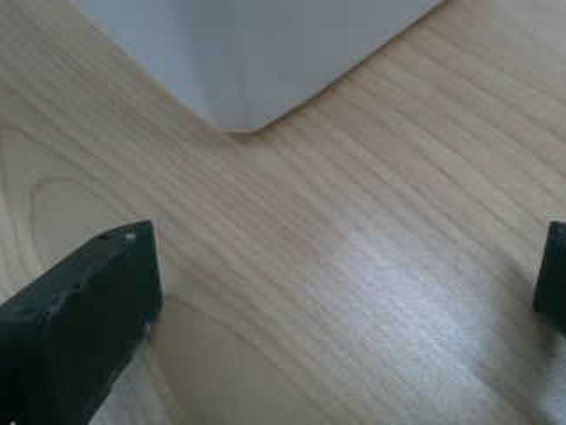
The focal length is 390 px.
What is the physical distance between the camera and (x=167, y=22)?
0.085 metres

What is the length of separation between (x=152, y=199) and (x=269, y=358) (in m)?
0.056

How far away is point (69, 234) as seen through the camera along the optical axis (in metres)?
0.111

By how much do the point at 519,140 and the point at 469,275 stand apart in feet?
0.159

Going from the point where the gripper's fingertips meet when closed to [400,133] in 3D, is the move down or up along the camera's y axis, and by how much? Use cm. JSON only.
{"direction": "up", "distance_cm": 3.1}

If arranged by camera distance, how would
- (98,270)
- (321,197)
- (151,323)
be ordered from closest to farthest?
(98,270), (151,323), (321,197)

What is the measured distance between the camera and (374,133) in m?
0.118

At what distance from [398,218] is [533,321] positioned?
0.041 meters

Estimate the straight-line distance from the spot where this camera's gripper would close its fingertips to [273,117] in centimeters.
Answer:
4.0

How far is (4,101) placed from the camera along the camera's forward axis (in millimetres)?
135

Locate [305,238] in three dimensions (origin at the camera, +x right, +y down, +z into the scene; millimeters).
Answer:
(6, 7, 104)

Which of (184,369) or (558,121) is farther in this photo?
(558,121)

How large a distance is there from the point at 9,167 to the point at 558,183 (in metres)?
0.163

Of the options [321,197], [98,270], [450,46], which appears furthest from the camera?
[450,46]

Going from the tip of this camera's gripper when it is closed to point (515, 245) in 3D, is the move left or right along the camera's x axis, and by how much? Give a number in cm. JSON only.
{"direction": "right", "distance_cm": 4.5}

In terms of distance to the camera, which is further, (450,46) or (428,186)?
(450,46)

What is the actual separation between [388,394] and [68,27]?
0.165 metres

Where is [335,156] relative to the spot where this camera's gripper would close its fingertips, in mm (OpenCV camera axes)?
(-2, -23, 4)

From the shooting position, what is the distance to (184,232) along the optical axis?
0.108 meters

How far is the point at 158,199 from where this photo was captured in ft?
0.372

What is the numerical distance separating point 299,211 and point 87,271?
57mm

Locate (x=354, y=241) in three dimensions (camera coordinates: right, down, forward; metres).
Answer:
(0.019, 0.008, 0.103)

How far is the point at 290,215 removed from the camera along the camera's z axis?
108 mm

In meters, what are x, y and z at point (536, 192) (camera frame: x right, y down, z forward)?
(0.073, -0.006, 0.104)

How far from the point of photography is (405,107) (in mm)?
121

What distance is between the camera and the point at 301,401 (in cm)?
8.7

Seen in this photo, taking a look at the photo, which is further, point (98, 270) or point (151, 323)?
point (151, 323)
